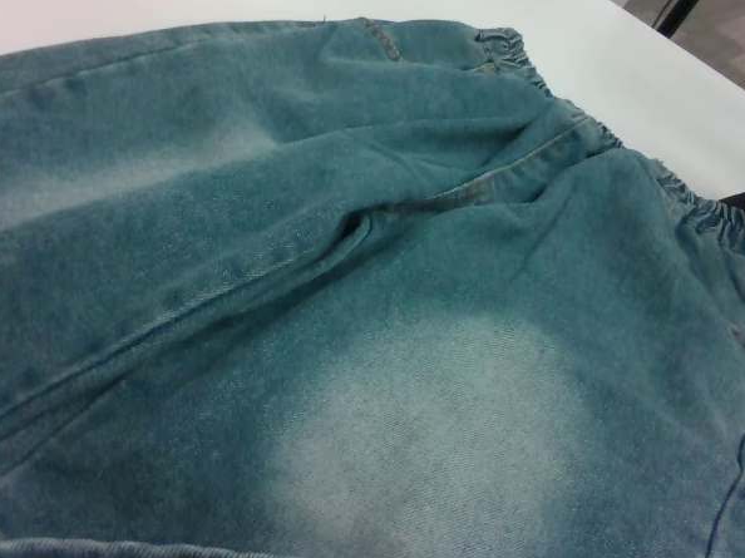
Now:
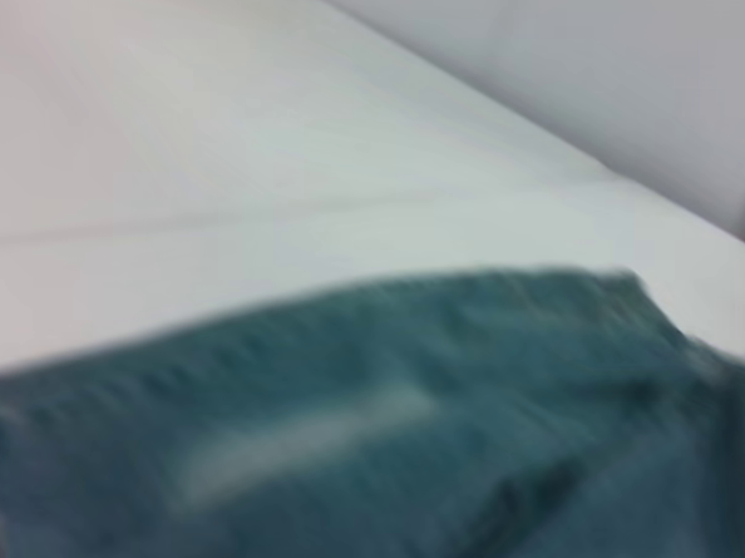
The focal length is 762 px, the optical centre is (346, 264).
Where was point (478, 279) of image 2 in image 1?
[341, 22]
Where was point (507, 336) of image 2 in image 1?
[367, 81]
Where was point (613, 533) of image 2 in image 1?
[461, 270]
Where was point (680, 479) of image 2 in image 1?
[534, 222]
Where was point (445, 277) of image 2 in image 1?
[305, 20]
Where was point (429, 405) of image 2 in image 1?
[272, 143]
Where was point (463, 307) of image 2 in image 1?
[322, 52]
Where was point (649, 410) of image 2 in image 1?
[510, 159]
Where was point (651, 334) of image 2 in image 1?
[519, 81]
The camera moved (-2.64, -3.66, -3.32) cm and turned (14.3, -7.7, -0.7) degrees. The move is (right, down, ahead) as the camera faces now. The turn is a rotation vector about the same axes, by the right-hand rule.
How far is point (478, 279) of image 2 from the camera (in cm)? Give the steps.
Same point in image 1: (341, 22)
Lens distortion: small
Without the rotation = (341, 22) rotated by (-14.3, 7.7, 0.7) degrees = (444, 220)
Shift in y = 220 − 279 = -59 px
Pixels from centre = 220 − 264 = -44 px
Depth = (focal length × move down − pixels from centre × move ahead) ÷ shift = (762 × (-3.66) − (-44) × (-3.32)) ÷ (-59) = (-2788.92 − 146.08) ÷ (-59) = -2935 ÷ (-59) = 49.7 cm
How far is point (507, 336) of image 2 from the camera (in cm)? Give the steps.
Same point in image 1: (367, 81)
Lens distortion: small
Without the rotation = (367, 81) rotated by (-14.3, 7.7, 0.7) degrees = (470, 275)
Shift in y = 275 − 336 = -61 px
Pixels from centre = 275 − 264 = 11 px
Depth = (focal length × move down − pixels from centre × move ahead) ÷ shift = (762 × (-3.66) − 11 × (-3.32)) ÷ (-61) = (-2788.92 − (-36.52)) ÷ (-61) = -2752.4 ÷ (-61) = 45.1 cm
